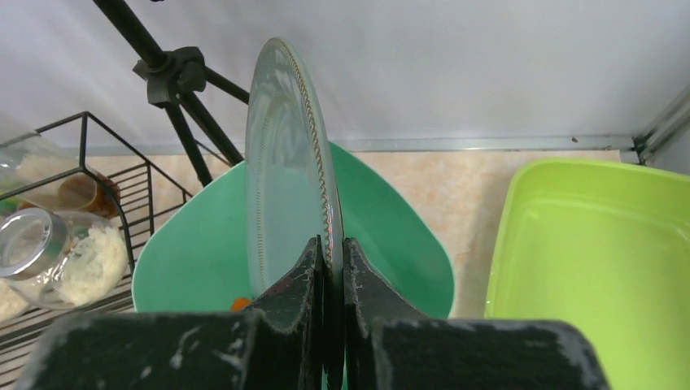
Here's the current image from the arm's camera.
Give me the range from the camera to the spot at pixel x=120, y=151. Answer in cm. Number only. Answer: 69.5
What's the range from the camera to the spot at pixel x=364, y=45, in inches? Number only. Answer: 17.8
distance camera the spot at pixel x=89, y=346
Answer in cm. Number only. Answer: 3.2
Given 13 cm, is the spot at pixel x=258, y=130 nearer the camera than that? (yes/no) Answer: No.
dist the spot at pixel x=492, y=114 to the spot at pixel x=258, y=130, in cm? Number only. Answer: 42.0
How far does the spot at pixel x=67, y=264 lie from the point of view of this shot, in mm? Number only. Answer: 345
